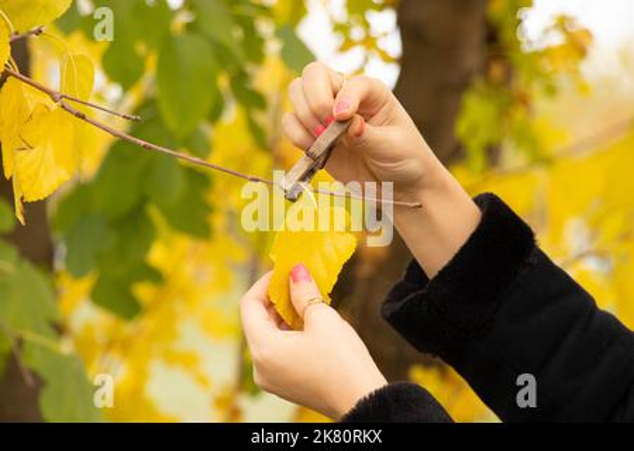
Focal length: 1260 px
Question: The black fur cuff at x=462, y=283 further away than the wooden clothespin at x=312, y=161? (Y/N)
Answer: Y

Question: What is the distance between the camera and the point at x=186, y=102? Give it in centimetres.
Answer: Roughly 135.8 cm

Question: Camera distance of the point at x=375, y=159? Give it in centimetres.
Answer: Roughly 111.2 cm

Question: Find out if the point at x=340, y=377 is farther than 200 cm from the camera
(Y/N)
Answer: N

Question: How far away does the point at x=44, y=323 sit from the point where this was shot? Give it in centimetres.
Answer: Roughly 149.0 cm

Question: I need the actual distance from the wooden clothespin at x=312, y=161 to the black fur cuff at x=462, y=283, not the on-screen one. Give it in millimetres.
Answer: Roughly 247 mm

